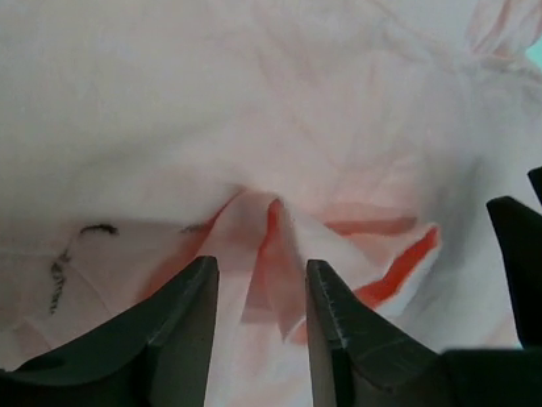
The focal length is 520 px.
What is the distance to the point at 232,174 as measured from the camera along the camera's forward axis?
184 mm

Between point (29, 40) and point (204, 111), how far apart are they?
0.057 meters

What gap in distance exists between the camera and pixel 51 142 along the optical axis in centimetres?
13.5

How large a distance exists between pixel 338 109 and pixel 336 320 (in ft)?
0.440

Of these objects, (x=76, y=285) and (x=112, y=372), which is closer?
(x=112, y=372)

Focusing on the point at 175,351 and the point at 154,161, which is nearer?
the point at 175,351

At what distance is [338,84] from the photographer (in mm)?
209

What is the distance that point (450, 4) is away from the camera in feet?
0.777

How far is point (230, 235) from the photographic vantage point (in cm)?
19.1

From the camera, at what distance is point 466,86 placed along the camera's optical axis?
28.0 cm

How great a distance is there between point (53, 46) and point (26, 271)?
64mm

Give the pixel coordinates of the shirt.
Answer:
(269, 240)

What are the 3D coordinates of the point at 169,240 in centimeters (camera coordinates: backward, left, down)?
(-17.7, 3.5, 1.3)

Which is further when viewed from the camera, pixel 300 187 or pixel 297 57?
pixel 300 187

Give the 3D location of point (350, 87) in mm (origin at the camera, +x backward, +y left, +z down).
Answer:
(-214, -33, -48)

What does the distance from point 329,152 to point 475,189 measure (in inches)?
6.60

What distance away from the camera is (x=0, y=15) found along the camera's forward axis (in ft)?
0.383

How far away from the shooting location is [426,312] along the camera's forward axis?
381 mm
